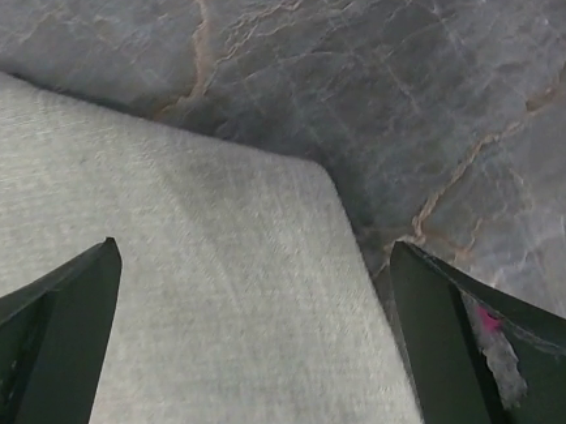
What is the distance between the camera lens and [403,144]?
0.178 meters

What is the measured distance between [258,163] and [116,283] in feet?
0.221

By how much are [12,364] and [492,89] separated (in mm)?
158

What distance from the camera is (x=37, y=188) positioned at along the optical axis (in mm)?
203

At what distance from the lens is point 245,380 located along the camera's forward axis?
0.204 metres

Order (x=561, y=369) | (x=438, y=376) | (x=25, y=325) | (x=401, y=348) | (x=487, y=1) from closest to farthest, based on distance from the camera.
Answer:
(x=561, y=369), (x=25, y=325), (x=438, y=376), (x=487, y=1), (x=401, y=348)

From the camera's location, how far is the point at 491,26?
166 mm

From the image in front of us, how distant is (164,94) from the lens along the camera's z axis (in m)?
0.188

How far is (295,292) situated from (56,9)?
0.142 m

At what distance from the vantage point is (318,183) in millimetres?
184

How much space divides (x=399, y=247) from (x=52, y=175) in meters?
0.138

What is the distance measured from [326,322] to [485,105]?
0.095 meters

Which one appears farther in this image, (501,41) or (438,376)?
(501,41)

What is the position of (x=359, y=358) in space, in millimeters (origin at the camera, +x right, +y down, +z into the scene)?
(28, 54, 194)

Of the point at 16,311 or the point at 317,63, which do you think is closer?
the point at 16,311

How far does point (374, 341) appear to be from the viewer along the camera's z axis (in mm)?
192

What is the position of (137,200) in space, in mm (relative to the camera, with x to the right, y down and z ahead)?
(-57, -5, 197)

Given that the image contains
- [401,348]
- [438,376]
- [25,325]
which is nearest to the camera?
[25,325]

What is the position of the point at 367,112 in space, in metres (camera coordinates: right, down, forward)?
(0.029, -0.035, 0.178)

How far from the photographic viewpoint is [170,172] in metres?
0.193

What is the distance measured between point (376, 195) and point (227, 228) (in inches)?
2.22

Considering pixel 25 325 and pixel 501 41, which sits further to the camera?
pixel 501 41

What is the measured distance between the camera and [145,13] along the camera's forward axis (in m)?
0.183
